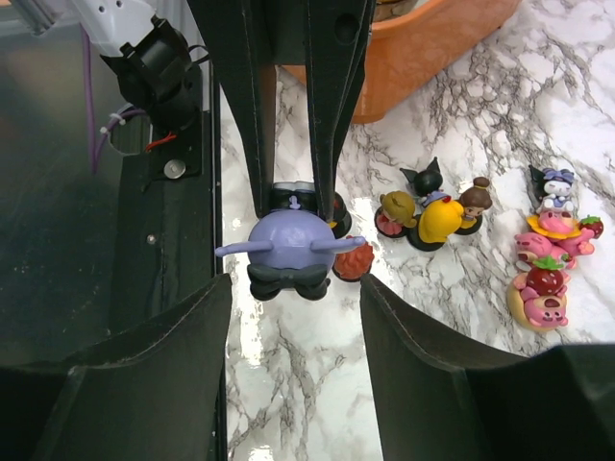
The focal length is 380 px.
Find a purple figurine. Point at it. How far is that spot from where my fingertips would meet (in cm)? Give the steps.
Where the fingertips would meet: at (294, 282), depth ≈ 14.9 cm
Purple figurine: at (291, 247), depth ≈ 14.1 cm
Ahead = object depth - fingertip depth = 14.1 - 14.9 = -0.8 cm
Right of the fingertips ≈ -0.1 cm
Down from the fingertips ≈ -1.4 cm
Total distance = sqrt(ahead^2 + right^2 + down^2) = sqrt((-0.8)^2 + (-0.1)^2 + (-1.4)^2) = 1.6 cm
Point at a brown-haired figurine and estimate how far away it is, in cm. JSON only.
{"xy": [475, 201], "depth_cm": 39.7}
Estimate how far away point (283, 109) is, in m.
0.539
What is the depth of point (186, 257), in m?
0.459
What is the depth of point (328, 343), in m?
0.406
